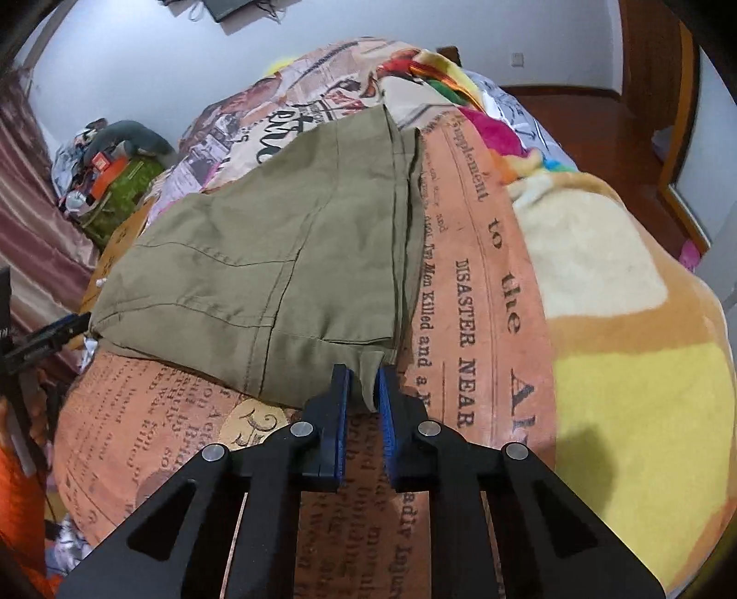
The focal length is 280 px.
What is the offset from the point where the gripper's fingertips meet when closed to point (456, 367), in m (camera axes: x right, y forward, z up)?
(0.050, 0.012, 0.004)

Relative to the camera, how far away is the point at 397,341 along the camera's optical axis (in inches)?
5.41

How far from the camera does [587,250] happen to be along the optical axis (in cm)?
13.1

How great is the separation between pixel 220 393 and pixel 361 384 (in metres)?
0.068

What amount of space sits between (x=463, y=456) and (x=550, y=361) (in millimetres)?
85

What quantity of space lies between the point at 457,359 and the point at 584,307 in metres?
0.079

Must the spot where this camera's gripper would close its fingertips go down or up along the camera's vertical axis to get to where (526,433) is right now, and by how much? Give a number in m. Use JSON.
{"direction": "down", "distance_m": 0.022}

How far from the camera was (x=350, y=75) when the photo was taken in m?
0.447

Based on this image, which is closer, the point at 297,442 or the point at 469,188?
the point at 297,442

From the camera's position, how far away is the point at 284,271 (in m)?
0.166

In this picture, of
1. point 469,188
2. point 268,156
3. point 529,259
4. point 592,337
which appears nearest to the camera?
point 592,337

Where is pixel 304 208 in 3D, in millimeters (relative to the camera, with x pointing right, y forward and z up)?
(-48, 235, 84)

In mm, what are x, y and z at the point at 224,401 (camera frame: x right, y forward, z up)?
(-64, 118, -45)

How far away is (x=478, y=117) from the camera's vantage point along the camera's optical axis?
0.820 ft

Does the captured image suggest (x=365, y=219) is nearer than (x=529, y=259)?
No

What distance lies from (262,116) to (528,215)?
666 millimetres

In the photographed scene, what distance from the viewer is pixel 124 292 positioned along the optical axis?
147mm

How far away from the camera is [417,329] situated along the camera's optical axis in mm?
159

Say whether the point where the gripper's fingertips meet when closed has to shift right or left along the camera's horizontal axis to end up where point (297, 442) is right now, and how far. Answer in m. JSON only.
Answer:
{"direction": "left", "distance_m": 0.018}

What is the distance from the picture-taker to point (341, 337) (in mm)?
132

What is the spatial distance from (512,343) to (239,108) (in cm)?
82.5

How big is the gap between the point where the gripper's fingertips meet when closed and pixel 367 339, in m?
0.021

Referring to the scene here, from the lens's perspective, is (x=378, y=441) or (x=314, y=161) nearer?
(x=378, y=441)

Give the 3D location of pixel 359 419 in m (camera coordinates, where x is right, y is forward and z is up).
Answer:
(0.000, 0.119, -0.050)

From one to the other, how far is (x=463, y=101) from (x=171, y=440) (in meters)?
0.476

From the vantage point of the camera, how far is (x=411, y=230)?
21.0 cm

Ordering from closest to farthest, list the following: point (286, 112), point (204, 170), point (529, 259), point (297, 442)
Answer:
point (297, 442) → point (529, 259) → point (286, 112) → point (204, 170)
